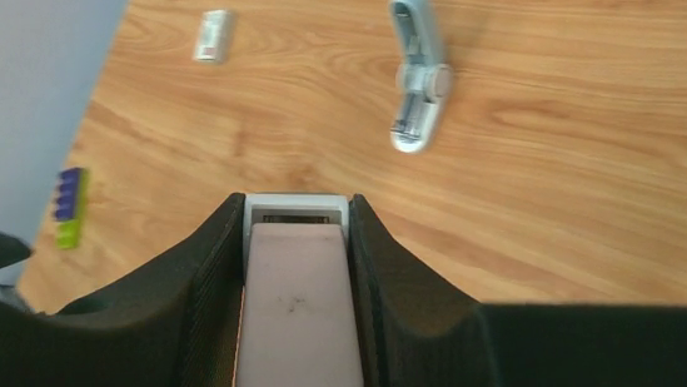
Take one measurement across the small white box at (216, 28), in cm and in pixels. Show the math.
Actual size ≈ 5.7 cm
Edges: (208, 62), (221, 10)
Size in the image = √((221 - 208)² + (62 - 10)²) = 54 px
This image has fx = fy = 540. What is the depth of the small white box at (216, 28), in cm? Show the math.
Depth = focal length · actual size / size in the image = 540 · 5.7 / 54 = 57.0 cm
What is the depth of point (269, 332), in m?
0.10
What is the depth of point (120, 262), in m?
0.57
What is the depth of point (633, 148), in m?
0.30
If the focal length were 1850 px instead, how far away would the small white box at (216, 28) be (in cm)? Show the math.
Depth = focal length · actual size / size in the image = 1850 · 5.7 / 54 = 195.3 cm
